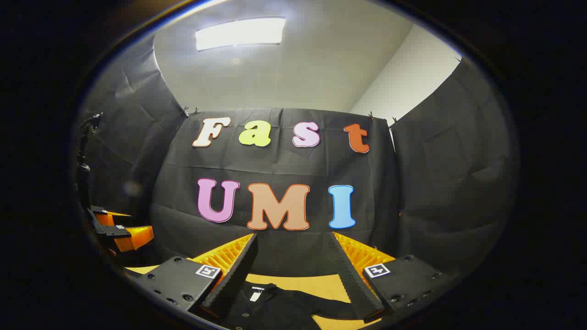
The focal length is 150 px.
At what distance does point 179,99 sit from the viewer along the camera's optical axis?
1735 millimetres

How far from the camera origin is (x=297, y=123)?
3.506 feet

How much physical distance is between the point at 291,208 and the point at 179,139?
1.009 meters

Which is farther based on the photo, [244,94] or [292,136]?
[244,94]

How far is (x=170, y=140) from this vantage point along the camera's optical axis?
848mm

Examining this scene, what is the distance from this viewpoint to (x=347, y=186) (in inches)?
34.43

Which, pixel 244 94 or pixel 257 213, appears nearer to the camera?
pixel 257 213

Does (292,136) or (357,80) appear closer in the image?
(292,136)

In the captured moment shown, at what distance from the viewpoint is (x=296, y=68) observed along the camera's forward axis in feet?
4.924

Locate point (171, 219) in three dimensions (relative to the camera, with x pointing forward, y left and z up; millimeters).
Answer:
(699, 751, -287)

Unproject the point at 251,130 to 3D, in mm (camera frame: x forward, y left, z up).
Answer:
(1013, 279, 396)

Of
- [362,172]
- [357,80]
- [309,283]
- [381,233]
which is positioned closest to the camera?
[309,283]

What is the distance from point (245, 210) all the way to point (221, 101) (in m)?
2.305

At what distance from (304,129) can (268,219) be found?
0.739 metres

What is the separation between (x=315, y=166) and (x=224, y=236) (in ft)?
2.383

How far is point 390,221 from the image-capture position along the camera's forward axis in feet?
2.644

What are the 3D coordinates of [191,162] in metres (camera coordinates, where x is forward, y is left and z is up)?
(0.863, 0.677, 0.127)

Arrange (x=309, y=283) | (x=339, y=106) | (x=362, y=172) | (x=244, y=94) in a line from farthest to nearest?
(x=339, y=106), (x=244, y=94), (x=362, y=172), (x=309, y=283)

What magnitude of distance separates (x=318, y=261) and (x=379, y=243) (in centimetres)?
40.4

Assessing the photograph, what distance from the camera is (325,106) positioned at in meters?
2.310

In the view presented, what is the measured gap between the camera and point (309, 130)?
3.418 ft

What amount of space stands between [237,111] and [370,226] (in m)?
1.365

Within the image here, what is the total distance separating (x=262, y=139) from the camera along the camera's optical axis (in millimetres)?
991
